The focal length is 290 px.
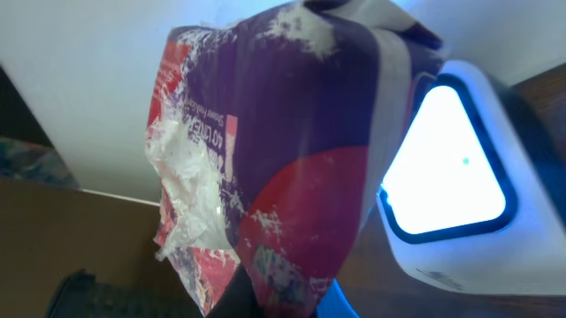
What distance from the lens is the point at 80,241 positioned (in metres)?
0.655

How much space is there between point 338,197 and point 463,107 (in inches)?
4.99

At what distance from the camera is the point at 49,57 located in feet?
0.861

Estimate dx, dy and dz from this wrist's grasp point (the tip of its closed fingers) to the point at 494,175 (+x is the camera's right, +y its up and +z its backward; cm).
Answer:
(10.3, 2.7, -4.1)

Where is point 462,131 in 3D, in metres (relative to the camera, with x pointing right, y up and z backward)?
(0.097, 0.014, -0.151)

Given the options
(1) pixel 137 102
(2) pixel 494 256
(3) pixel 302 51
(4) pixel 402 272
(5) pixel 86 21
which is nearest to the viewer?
(3) pixel 302 51

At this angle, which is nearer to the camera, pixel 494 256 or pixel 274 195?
pixel 274 195

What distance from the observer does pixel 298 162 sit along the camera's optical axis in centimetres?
6.3

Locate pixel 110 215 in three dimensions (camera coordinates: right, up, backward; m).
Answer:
(-0.420, -0.143, -0.704)

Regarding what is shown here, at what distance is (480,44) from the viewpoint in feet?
0.593

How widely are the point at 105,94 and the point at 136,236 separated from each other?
20.61 inches

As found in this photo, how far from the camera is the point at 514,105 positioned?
0.152 metres

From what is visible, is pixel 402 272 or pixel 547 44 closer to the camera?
pixel 547 44

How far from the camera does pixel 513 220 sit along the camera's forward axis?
128mm

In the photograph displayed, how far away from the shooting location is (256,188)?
69mm

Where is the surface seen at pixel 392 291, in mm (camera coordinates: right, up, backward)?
(98, -116, -249)

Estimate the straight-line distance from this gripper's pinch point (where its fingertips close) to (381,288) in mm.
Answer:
206

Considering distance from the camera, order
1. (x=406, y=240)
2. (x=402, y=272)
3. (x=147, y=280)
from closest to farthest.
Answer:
(x=406, y=240), (x=402, y=272), (x=147, y=280)

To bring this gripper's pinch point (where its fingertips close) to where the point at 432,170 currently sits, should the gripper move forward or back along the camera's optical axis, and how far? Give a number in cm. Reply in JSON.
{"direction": "forward", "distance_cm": 6.7}

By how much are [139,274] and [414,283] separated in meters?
0.674

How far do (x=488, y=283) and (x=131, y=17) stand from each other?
11.19 inches

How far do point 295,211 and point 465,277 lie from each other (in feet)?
0.472

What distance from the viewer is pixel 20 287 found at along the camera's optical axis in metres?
0.583

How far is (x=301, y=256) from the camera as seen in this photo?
64 mm

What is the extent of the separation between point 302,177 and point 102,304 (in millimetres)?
520

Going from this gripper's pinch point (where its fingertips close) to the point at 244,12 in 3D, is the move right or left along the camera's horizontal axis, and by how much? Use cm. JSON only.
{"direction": "left", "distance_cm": 2.4}

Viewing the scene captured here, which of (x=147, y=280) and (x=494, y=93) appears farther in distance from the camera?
(x=147, y=280)
